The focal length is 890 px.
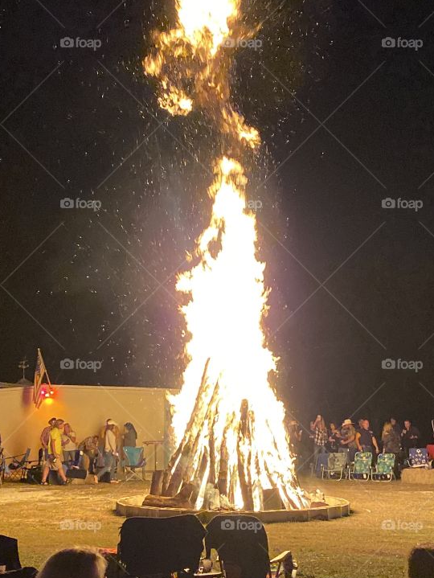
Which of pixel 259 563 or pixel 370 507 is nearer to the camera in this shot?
pixel 259 563

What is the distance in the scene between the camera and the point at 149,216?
38.3 m

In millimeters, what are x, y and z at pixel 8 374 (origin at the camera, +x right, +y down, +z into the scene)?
(-9147, 3742, 39024)

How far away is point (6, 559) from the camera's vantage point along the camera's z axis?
6.70 metres

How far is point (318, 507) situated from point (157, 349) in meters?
27.1

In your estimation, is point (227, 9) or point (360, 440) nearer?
point (227, 9)

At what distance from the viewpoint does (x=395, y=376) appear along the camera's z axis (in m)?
37.3

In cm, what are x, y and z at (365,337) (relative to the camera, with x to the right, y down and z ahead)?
(660, 215, 3951)

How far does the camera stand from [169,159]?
26.0 meters

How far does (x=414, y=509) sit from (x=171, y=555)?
35.0 ft

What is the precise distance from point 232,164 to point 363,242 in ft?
72.3

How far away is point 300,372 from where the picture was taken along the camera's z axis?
129 feet

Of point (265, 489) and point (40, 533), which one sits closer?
point (40, 533)

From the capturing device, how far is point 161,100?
18.9 meters

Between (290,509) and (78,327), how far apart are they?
84.0ft

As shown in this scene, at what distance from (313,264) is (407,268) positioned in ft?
15.9

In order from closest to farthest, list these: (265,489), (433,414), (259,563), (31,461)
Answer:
(259,563) < (265,489) < (31,461) < (433,414)

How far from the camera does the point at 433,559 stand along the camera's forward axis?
28.9ft

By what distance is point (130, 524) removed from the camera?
7.82 m

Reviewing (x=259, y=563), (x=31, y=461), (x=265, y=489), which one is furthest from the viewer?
(x=31, y=461)

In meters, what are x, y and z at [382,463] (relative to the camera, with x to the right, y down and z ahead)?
(4.72, 4.96, 25.14)

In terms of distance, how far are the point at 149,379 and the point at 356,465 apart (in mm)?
17572

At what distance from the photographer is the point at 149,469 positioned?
2621cm
